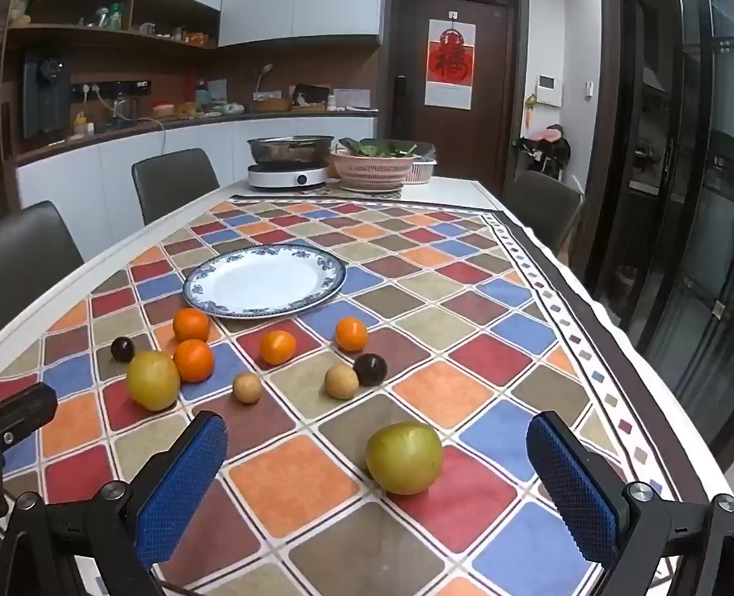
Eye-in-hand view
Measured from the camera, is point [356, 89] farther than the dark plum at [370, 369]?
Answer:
Yes
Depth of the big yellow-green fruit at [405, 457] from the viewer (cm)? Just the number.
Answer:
19.8
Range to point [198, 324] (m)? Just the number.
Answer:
0.339
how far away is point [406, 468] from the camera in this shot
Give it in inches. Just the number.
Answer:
7.7
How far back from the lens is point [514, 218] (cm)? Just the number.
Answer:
85.0
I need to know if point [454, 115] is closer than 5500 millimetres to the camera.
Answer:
Yes
